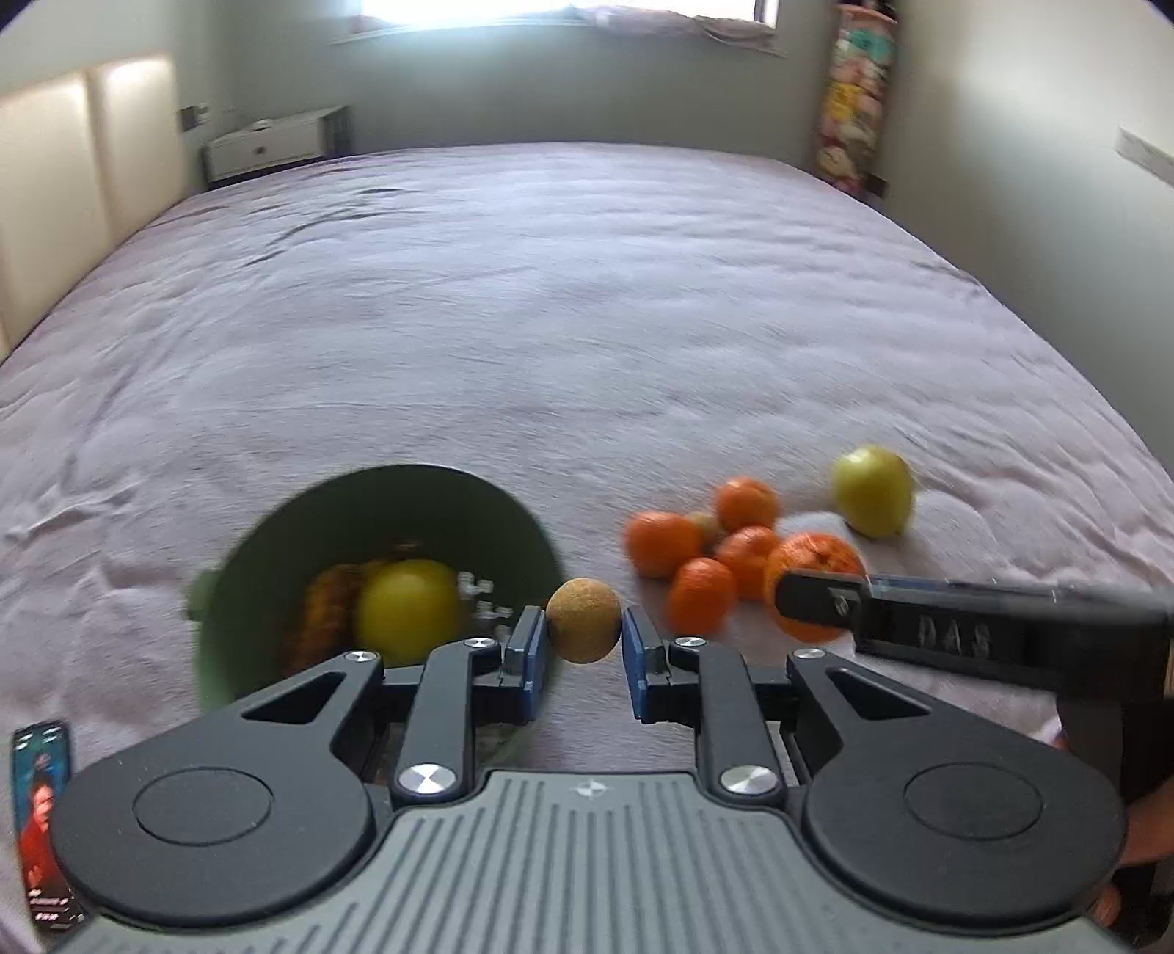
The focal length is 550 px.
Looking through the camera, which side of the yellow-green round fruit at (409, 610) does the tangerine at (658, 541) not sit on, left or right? left
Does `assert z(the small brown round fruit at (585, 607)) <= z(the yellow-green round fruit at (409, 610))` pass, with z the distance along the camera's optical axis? yes
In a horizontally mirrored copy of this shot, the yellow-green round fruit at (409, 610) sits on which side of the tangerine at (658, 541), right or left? right
